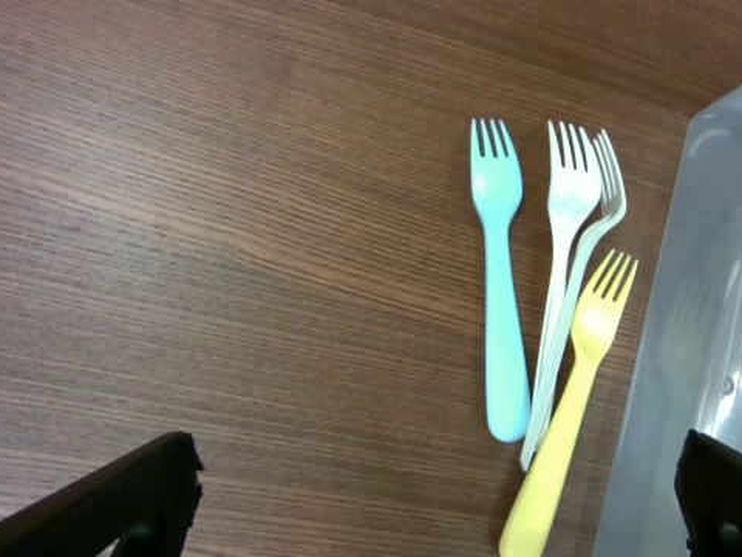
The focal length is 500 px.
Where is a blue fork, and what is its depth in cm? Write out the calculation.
Location: (495, 170)
Edges: (494, 120), (506, 442)
Apparent span = √((506 − 494)² + (442 − 120)²) = 322 px
Actual span ≈ 15.8 cm
Depth = focal length × actual span ÷ apparent span = 500 × 15.8 ÷ 322 = 24.5 cm
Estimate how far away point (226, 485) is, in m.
0.215
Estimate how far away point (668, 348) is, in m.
0.268
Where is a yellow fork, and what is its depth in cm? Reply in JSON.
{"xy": [605, 291], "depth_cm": 25.8}
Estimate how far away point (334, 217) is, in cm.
23.5
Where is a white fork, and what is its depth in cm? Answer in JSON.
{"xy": [609, 186], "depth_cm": 25.1}
